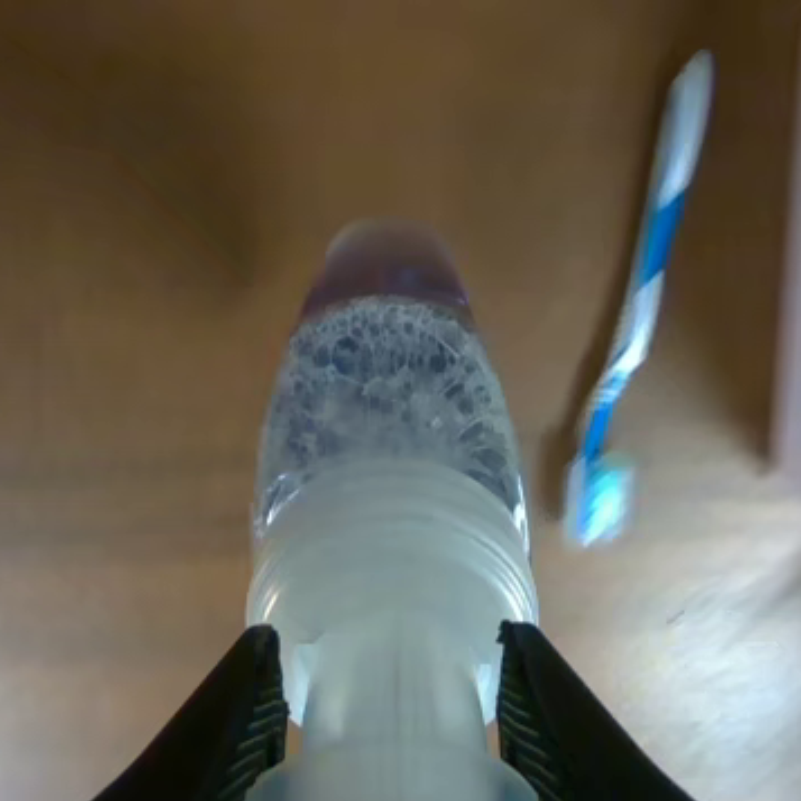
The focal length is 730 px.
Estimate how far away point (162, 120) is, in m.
0.261
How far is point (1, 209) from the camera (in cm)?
26.1
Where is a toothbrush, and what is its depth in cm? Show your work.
Pixel: (604, 472)
Edges: (589, 543), (682, 67)
Size in the image = sqrt((682 - 589)**2 + (543 - 67)**2) = 485 px
Actual size ~ 18.8 cm
Distance = focal length * actual size / size in the image = 730 * 18.8 / 485 = 28.3 cm
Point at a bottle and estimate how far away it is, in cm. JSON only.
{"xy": [389, 508], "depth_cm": 9.9}
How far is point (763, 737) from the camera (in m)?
0.348
